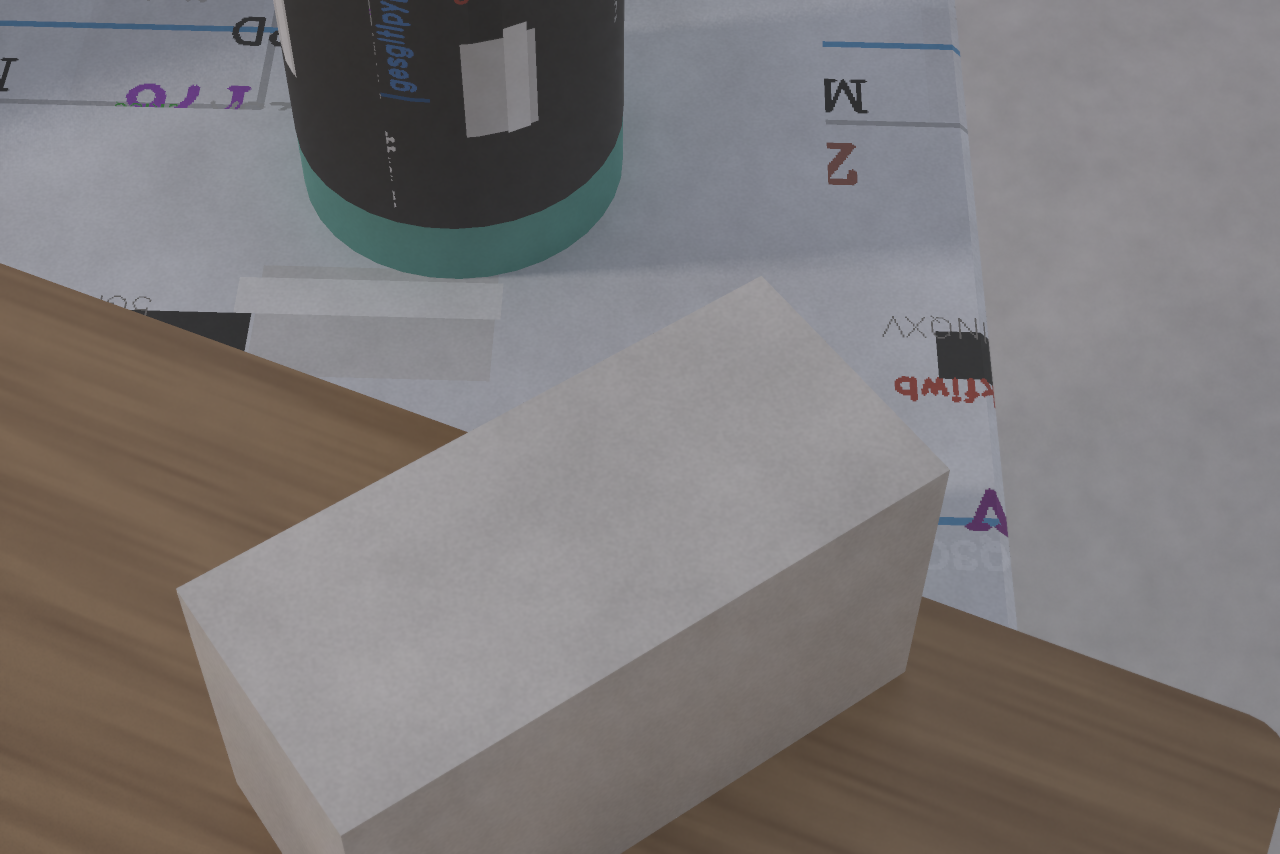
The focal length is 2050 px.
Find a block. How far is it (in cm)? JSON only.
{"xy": [579, 602], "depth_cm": 29.8}
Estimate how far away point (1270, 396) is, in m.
1.41
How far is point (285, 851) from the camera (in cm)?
33.5
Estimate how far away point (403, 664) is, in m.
0.29
